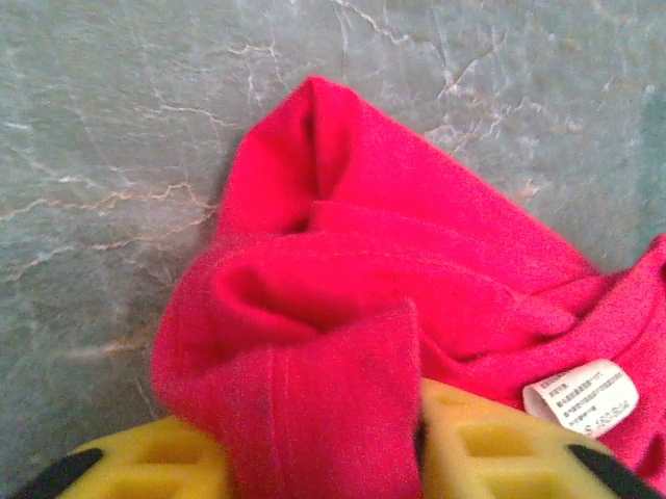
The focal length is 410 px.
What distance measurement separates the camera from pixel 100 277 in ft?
0.30

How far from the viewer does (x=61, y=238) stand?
0.09 metres

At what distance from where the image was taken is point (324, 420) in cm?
6.2

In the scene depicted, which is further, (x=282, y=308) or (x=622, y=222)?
(x=622, y=222)

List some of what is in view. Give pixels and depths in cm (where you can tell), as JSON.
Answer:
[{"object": "white tag", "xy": [583, 400], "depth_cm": 11.0}, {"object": "t-shirt", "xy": [344, 312]}]

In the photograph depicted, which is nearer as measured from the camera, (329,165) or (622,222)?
(329,165)

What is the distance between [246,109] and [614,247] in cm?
20.9

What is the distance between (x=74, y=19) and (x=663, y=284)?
0.20 m

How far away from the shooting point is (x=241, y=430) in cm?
6.3

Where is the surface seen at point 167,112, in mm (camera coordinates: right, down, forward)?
(-39, -34, 99)

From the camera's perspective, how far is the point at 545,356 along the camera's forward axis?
0.397 feet

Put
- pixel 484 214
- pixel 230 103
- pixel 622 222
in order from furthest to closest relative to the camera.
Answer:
pixel 622 222 > pixel 484 214 > pixel 230 103

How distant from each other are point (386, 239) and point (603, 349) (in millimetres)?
81

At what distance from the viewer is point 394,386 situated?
66 mm

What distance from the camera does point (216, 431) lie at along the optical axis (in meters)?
0.07

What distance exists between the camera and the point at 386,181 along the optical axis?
118mm

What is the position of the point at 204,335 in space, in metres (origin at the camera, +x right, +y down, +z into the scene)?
(-0.025, 0.017, 0.082)

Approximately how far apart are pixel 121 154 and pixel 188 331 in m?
0.04
